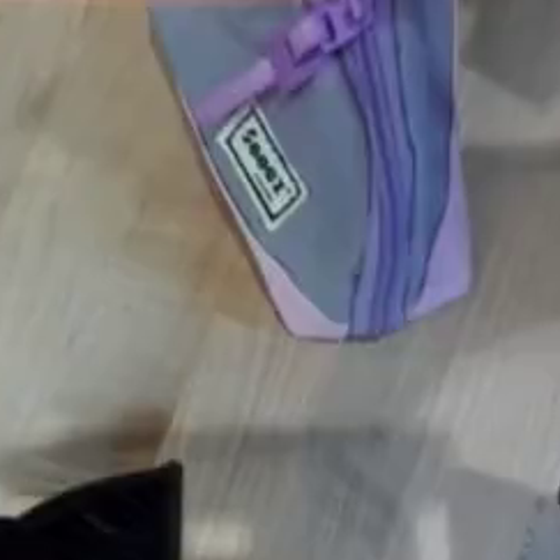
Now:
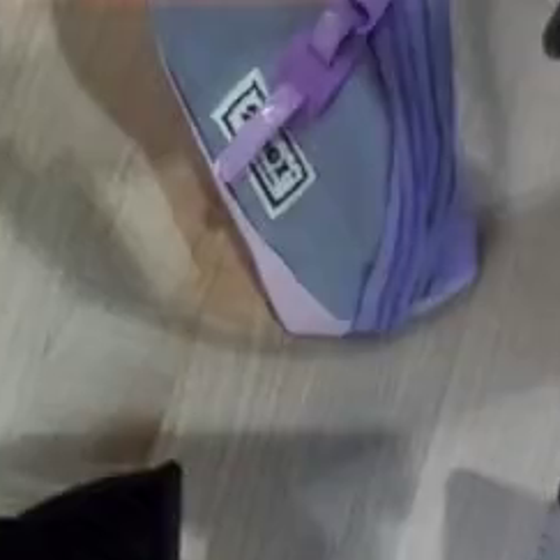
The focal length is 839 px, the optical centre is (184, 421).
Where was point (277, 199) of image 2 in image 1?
[274, 213]
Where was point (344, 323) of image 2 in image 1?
[342, 327]
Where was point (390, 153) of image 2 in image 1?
[375, 167]
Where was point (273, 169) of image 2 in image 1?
[270, 186]
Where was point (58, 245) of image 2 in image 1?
[84, 250]
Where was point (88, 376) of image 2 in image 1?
[107, 371]
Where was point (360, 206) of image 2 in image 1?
[350, 215]
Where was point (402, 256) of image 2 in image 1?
[389, 263]
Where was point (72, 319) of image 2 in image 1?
[94, 318]
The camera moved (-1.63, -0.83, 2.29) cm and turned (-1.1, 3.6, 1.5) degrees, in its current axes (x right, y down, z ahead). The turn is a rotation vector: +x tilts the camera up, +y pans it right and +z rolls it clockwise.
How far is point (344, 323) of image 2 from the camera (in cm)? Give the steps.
In image 1: (342, 327)
Lens distortion: small
With the camera's turn undone = (342, 327) rotated by (1.1, -3.6, -1.5) degrees = (286, 308)
Shift in x = 286 - 344 = -58 px
Pixels from centre = 286 - 184 = 102 px
Depth = (focal length * move right - pixels from centre * move ahead) / shift = (839 * (-1.63) - 102 * 2.29) / (-58) = (-1367.57 - 233.58) / (-58) = -1601.15 / (-58) = 27.6 cm
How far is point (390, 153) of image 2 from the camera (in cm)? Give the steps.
In image 1: (375, 167)
Lens distortion: small
With the camera's turn undone = (375, 167) rotated by (1.1, -3.6, -1.5) degrees = (314, 148)
Shift in x = 314 - 390 = -76 px
Pixels from centre = 314 - 184 = 130 px
Depth = (focal length * move right - pixels from centre * move ahead) / shift = (839 * (-1.63) - 130 * 2.29) / (-76) = (-1367.57 - 297.7) / (-76) = -1665.27 / (-76) = 21.9 cm
